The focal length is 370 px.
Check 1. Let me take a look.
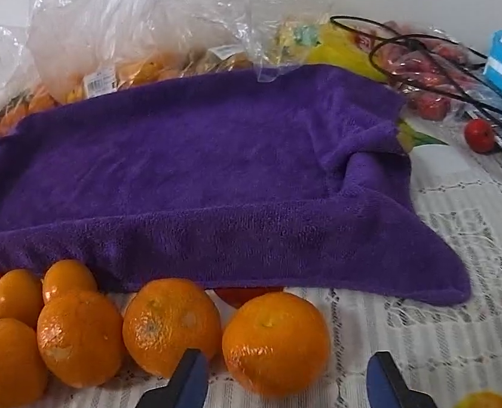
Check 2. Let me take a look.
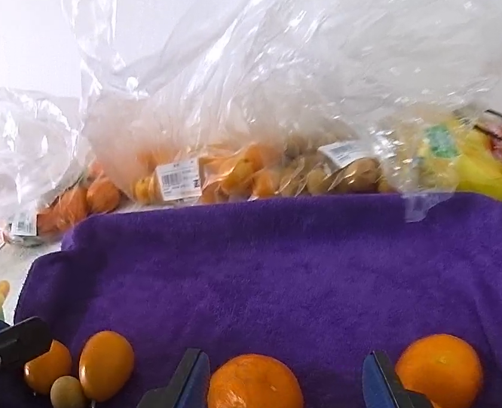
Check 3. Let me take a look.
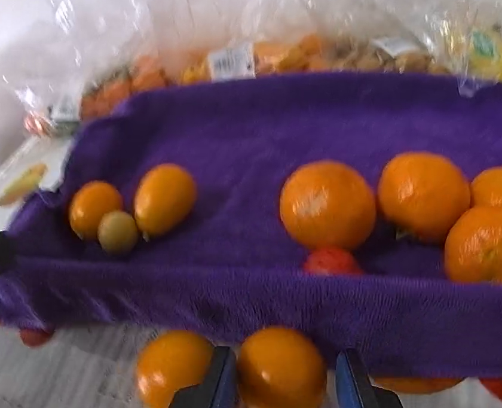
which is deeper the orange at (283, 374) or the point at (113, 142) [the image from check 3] The point at (113, 142) is the more distant one.
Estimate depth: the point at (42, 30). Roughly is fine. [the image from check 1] Roughly 29 centimetres.
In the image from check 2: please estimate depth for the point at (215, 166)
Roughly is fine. Its depth is about 34 centimetres.
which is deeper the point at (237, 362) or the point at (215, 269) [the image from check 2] The more distant is the point at (215, 269).
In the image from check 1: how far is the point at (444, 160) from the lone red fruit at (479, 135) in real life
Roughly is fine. Somewhere around 5 centimetres.
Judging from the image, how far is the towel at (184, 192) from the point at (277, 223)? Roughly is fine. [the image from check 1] approx 10 centimetres
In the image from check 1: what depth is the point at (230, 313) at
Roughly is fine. Looks like 17 centimetres.
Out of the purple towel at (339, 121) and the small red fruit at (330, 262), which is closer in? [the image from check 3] The small red fruit.
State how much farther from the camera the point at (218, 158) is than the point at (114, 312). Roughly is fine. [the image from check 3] 11 centimetres.
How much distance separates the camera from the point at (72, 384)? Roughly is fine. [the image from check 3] I'd say 15 centimetres.
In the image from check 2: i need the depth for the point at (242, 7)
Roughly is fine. 22 centimetres.
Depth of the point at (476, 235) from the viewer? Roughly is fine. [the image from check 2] Depth: 21 centimetres.
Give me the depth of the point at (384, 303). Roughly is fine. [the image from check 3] About 11 centimetres.
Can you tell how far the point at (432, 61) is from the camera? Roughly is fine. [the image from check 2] It's 21 centimetres away.
